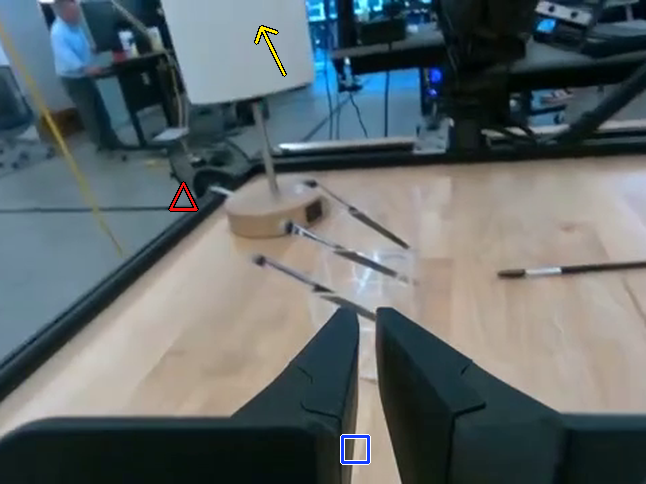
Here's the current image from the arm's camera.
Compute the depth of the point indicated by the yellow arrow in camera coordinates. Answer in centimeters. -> 44.7 cm
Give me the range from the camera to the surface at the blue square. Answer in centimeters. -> 26.7 cm
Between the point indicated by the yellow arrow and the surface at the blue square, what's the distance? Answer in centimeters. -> 40.1 cm
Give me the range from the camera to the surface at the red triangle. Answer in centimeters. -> 331.2 cm
